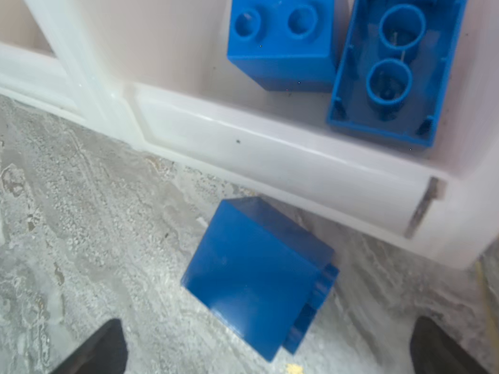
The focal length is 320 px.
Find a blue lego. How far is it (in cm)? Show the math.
Location: (261, 275)
Endpoints: (203, 236), (314, 315)
Size in pixels = √((314 - 203)² + (315 - 236)²) = 136 px
True size ≈ 4.4 cm
Distance from the camera = focal length · true size / size in pixels = 320 · 4.4 / 136 = 10.4 cm
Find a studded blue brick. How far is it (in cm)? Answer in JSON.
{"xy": [289, 2], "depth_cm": 9.3}
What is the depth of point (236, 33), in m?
0.09
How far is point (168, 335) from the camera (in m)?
0.14
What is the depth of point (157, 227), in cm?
15.2
